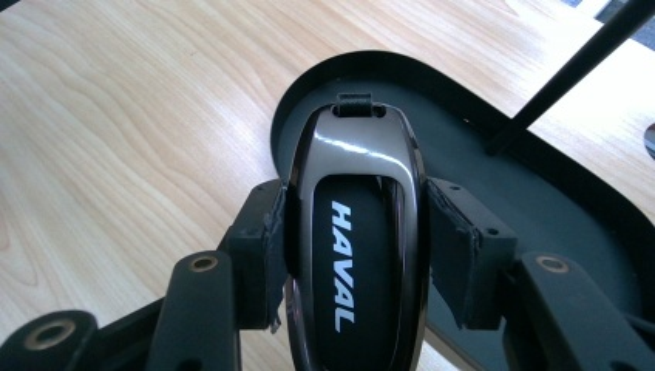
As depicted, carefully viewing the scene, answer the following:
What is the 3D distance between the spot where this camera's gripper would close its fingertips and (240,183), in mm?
170

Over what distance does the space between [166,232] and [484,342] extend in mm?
237

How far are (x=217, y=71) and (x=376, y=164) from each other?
0.840ft

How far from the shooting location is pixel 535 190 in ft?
0.849

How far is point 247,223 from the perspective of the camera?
7.6 centimetres

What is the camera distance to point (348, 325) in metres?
0.087

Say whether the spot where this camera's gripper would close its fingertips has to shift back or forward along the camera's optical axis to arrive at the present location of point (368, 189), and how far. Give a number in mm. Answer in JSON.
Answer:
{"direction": "back", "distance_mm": 20}

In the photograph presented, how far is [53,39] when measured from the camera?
0.315m

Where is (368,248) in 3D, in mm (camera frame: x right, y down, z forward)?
(11, 17, 90)

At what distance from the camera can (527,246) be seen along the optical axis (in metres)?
0.244

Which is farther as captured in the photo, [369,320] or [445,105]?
[445,105]

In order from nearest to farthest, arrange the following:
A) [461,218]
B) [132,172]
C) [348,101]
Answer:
[461,218] < [348,101] < [132,172]

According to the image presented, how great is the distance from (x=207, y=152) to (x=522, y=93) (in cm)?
27.5

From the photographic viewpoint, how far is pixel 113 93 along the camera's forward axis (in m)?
0.294

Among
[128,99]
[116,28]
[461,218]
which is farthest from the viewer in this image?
[116,28]

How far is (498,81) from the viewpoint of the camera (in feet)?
0.976

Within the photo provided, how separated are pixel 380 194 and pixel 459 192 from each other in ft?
0.068

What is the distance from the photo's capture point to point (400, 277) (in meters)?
0.088

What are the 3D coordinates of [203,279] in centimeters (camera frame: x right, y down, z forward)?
(-2.3, 1.8, 6.3)

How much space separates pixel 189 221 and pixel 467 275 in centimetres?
22.5

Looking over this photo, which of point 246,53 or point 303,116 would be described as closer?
point 303,116

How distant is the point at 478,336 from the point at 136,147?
29.4cm

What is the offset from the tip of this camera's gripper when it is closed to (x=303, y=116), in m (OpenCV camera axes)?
(-0.028, -0.064, 0.170)

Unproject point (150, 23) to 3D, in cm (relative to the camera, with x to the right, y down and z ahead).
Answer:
(-17.0, -15.6, 32.2)

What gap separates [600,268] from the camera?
0.238 metres

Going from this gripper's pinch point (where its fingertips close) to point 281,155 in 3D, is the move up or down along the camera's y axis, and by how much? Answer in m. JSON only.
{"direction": "up", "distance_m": 0.030}

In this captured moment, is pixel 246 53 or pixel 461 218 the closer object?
pixel 461 218
